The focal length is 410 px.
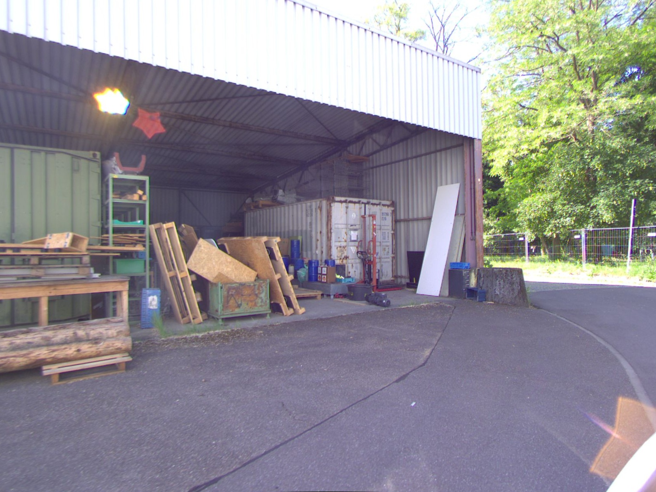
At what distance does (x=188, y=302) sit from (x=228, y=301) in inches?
25.8

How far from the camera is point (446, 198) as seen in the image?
11.1 m

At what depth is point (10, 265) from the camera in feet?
18.2

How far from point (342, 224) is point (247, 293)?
4952mm

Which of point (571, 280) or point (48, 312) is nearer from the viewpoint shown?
point (48, 312)

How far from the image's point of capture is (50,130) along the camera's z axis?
12.3 metres

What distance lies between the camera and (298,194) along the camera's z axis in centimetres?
1457

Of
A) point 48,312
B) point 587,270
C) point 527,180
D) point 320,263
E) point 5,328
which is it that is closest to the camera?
point 48,312

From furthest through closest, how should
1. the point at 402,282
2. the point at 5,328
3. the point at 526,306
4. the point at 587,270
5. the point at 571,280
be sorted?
the point at 587,270, the point at 571,280, the point at 402,282, the point at 526,306, the point at 5,328

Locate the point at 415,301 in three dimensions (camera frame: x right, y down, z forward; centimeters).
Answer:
(199, 119, 920)

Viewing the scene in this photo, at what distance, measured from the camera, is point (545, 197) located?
1992 centimetres

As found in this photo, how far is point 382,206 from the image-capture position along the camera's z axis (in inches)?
483

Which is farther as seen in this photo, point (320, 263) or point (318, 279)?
point (320, 263)

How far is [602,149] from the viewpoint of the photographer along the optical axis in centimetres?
1744

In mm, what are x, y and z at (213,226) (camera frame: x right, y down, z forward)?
(-5526, -926, 19770)

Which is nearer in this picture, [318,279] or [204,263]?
[204,263]

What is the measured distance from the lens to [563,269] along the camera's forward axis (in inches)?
734

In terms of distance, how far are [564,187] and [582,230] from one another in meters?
2.35

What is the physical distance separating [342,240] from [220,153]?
6638 mm

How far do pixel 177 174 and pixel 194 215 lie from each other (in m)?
2.67

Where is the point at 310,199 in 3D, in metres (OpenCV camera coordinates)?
(-0.53, -1.34, 12.10)

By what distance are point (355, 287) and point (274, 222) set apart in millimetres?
5458

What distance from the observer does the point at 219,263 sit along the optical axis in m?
7.50
